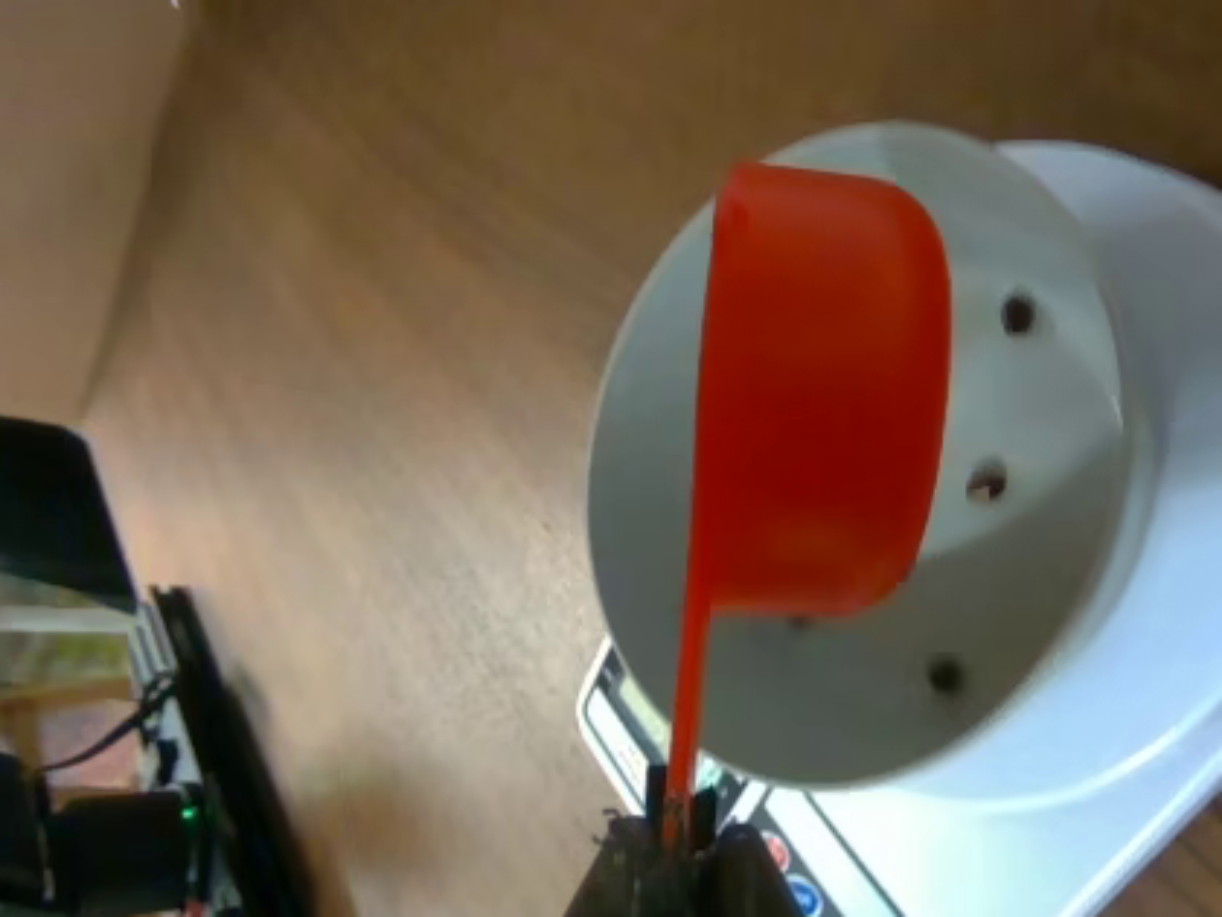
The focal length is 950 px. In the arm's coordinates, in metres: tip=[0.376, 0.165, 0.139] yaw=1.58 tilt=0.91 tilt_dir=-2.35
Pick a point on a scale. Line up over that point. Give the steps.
Scale: pixel (973, 740)
Spot straight below the gripper: (1103, 783)
Error right in the image: about -0.001 m
Error up in the image: about 0.010 m
Image right, in the arm's axes = (cos(yaw), sin(yaw)) = (cos(1.58), sin(1.58)) = (-0.009, 1.000)
Image up, in the arm's axes = (-sin(yaw), cos(yaw)) = (-1.000, -0.009)
Move = error right * image right + error up * image up = -0.001 * (-0.009, 1.000) + 0.010 * (-1.000, -0.009) = (-0.010, -0.001) m
Target = tip + move = (0.376, 0.165) + (-0.010, -0.001) = (0.366, 0.164) m
Length of the move = sqrt((-0.010)^2 + (-0.001)^2) = 0.010 m
Lined up to begin with (within 0.02 m)? 0.010 < 0.02, so yes
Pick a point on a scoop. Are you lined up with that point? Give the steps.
Scoop: pixel (821, 362)
Spot straight below the gripper: (1103, 783)
Error right in the image: about 0.012 m, after correcting for the viewing angle (in raw pixels, the point is left of the landing spot)
Error up in the image: about 0.052 m
Image right, in the arm's axes = (cos(yaw), sin(yaw)) = (cos(1.58), sin(1.58)) = (-0.009, 1.000)
Image up, in the arm's axes = (-sin(yaw), cos(yaw)) = (-1.000, -0.009)
Move = error right * image right + error up * image up = 0.012 * (-0.009, 1.000) + 0.052 * (-1.000, -0.009) = (-0.052, 0.012) m
Target = tip + move = (0.376, 0.165) + (-0.052, 0.012) = (0.324, 0.177) m
Length of the move = sqrt((-0.052)^2 + 0.012^2) = 0.053 m
Lined up (within 0.02 m)? 0.053 >= 0.02, so no
